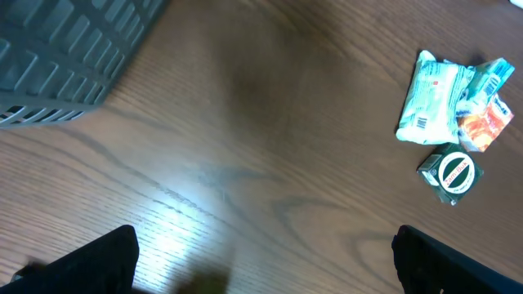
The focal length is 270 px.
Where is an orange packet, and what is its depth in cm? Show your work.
Position in the image: (484, 122)
Opposite edges: (461, 143), (507, 107)
Apparent span = √((507 - 461)² + (143 - 107)²) = 58 px
Actual span ≈ 8.1 cm
Distance from the camera = focal length × actual span / apparent span = 270 × 8.1 / 58 = 37.7 cm
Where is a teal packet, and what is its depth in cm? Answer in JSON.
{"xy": [432, 103], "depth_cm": 34.2}
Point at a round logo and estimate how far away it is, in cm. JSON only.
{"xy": [451, 173], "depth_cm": 35.3}
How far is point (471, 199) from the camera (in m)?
0.385
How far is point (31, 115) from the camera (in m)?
0.210
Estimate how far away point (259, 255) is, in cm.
34.0
